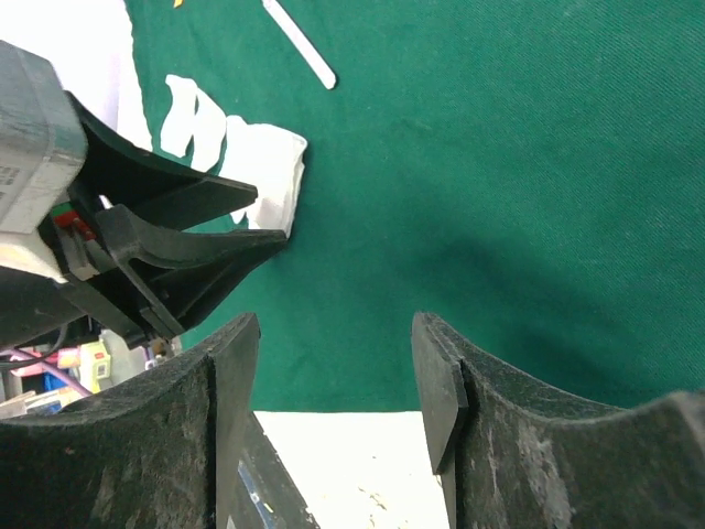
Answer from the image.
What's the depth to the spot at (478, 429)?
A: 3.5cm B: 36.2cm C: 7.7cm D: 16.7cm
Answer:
C: 7.7cm
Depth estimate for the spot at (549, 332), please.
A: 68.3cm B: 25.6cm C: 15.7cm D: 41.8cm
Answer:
C: 15.7cm
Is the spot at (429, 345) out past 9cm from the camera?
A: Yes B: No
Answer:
A: Yes
